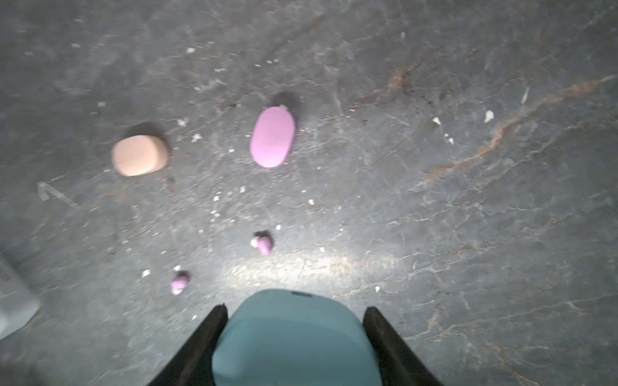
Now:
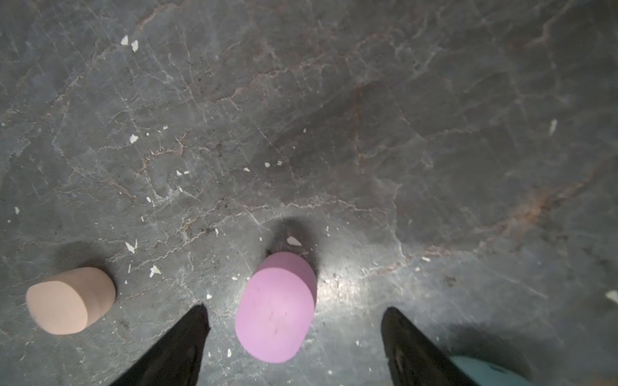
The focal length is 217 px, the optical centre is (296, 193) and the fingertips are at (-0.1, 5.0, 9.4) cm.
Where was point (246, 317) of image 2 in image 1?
[257, 134]
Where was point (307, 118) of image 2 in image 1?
[290, 34]
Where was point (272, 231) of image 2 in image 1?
[272, 101]
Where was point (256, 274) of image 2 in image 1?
[265, 112]
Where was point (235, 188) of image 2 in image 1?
[251, 77]
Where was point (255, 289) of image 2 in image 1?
[263, 119]
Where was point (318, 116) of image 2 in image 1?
[296, 33]
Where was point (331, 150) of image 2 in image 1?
[303, 51]
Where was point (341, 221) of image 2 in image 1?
[308, 92]
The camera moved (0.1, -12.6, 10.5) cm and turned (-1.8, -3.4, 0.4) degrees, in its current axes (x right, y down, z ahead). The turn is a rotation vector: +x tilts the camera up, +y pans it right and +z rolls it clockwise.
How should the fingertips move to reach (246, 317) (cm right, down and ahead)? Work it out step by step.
Same point in image 1: (257, 134)
Lens distortion: small, but non-square pixels can throw off triangulation
Estimated depth ~ 12.2 cm
Right of the camera ~ -2.8 cm
Down from the camera ~ 6.5 cm
From the fingertips = (right, down, depth) - fingertips = (-2.8, 6.5, 12.2) - (-0.1, 5.0, 9.4) = (-2.7, 1.5, 2.8) cm
Is that point where the fingertips would close? no
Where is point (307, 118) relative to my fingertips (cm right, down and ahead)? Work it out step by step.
Same point in image 1: (290, 34)
Lens distortion: small, but non-square pixels can throw off triangulation
Estimated depth ~ 11.8 cm
Right of the camera ~ 0.6 cm
Down from the camera ~ -3.9 cm
From the fingertips = (right, down, depth) - fingertips = (0.6, -3.9, 11.8) - (-0.1, 5.0, 9.4) = (0.7, -8.9, 2.4) cm
Is that point where the fingertips would close? no
